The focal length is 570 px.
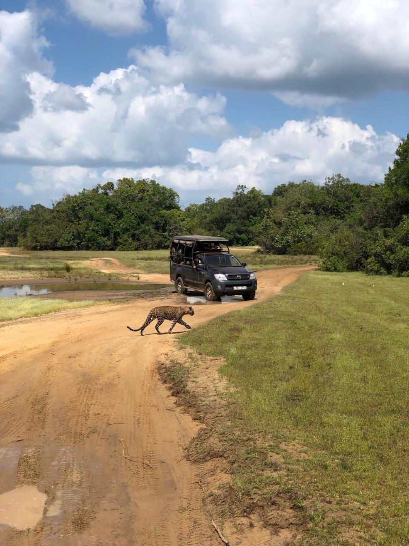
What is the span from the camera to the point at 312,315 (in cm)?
1625

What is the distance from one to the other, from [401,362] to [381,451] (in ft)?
14.7

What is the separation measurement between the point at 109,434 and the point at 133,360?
4.13 m

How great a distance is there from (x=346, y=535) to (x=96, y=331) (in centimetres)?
1131

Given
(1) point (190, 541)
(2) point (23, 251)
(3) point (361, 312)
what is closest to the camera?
(1) point (190, 541)

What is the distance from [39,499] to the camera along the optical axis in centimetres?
630

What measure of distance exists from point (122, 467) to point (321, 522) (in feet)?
8.99

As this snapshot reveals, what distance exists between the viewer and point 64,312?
2069cm

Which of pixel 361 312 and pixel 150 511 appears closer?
pixel 150 511

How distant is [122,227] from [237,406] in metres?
68.2

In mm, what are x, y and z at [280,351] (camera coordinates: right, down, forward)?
(1568, 1630, 11883)

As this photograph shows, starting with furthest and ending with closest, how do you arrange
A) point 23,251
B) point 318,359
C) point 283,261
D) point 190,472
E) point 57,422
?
point 23,251, point 283,261, point 318,359, point 57,422, point 190,472

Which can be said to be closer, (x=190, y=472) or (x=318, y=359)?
(x=190, y=472)

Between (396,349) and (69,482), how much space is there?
7.66 meters

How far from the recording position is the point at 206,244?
24156 mm

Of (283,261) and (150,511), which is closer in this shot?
(150,511)

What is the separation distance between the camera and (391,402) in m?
8.52

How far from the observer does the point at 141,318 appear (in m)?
17.8

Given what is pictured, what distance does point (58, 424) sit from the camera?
862cm

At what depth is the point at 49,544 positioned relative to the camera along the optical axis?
5.39 metres

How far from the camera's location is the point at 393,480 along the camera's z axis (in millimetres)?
5949

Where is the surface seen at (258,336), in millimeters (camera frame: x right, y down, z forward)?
(1270, 1479, 13398)

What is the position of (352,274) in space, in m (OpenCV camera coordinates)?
(9.09, 0.09, 35.19)
